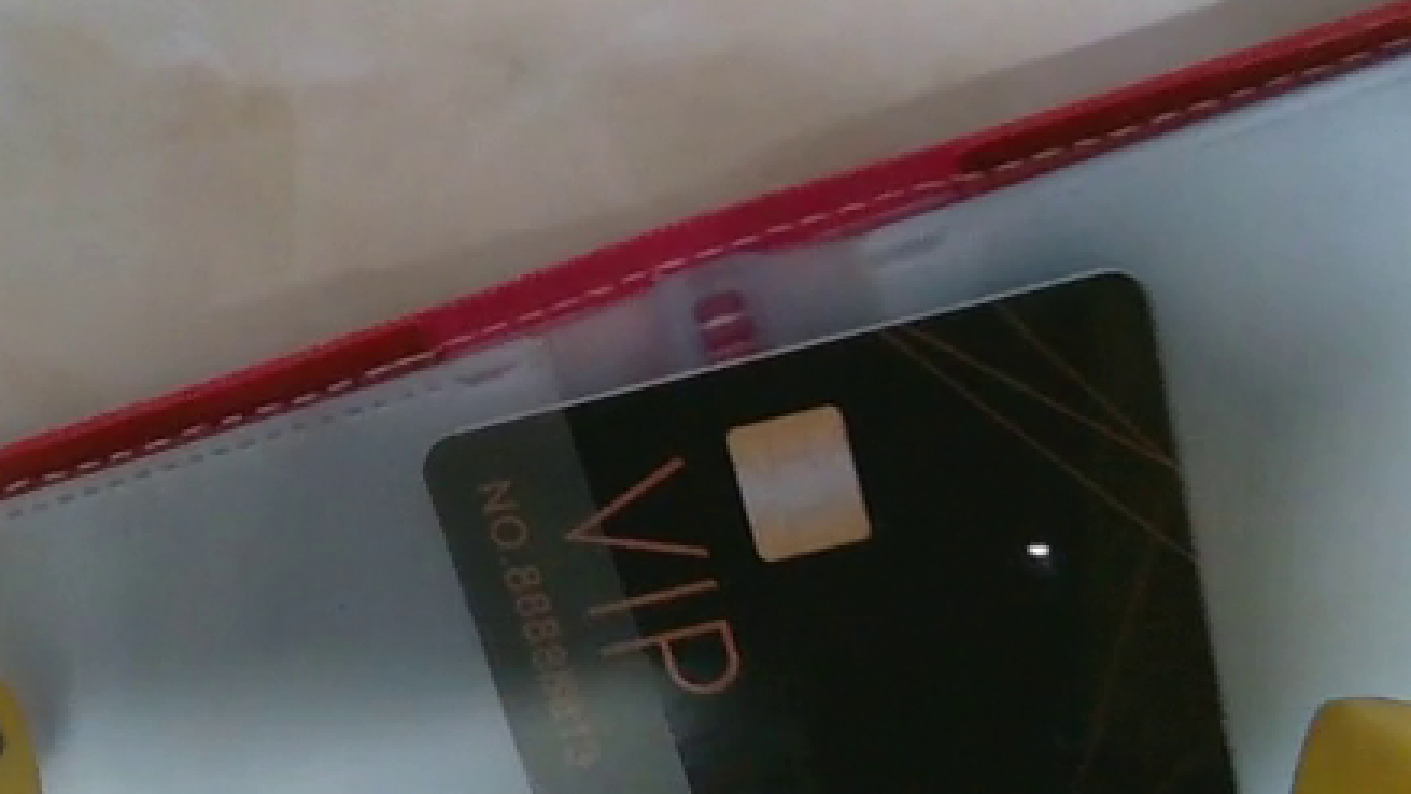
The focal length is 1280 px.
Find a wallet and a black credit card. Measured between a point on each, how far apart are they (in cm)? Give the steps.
Wallet: at (1409, 224), depth ≈ 9.9 cm
Black credit card: at (844, 611), depth ≈ 9.8 cm
Difference across the image ≈ 5.4 cm
Depth difference = 9.9 − 9.8 = 0.1 cm
Straight-line distance = √(difference across the image² + depth difference²) = √(5.4² + 0.1²) = 5.4 cm
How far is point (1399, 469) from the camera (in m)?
0.10
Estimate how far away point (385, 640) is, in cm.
10.3
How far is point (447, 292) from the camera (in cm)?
10.3
